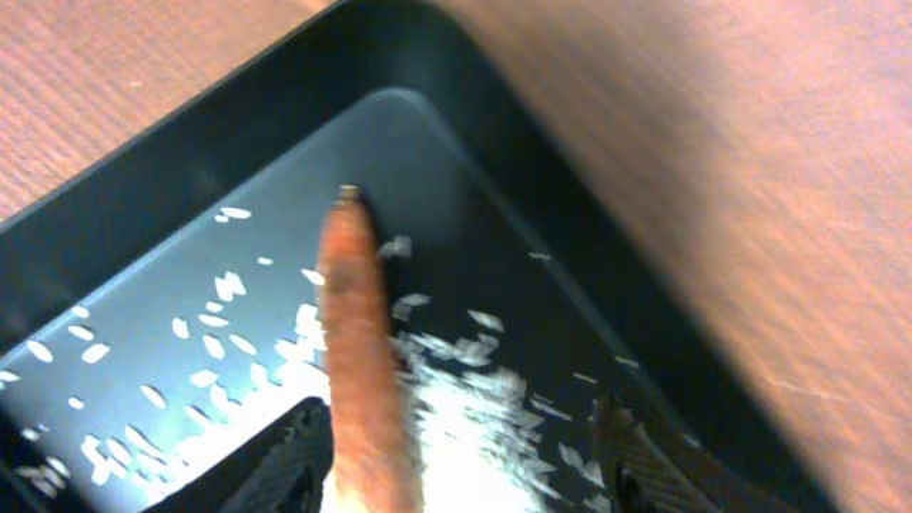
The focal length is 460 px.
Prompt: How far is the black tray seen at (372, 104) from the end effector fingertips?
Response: About 0.111 meters.

